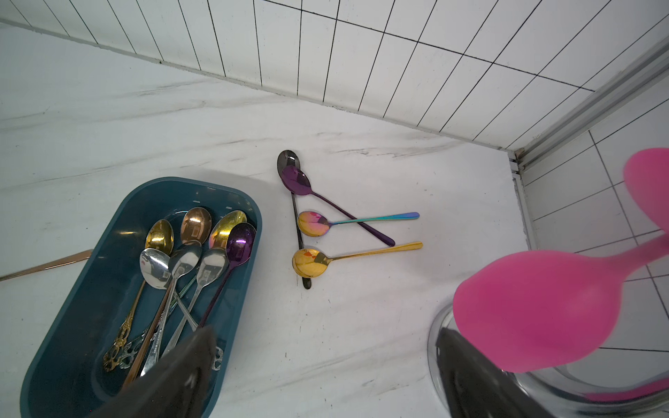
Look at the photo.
Q: In the camera image, with column numbers increasing leftward, does the dark purple spoon @ <296, 182> have a larger or smaller column number than the gripper?
A: larger
Q: With the picture turned half a revolution, where would the gripper lie relative to the dark purple spoon @ <296, 182>, left or right?
A: left
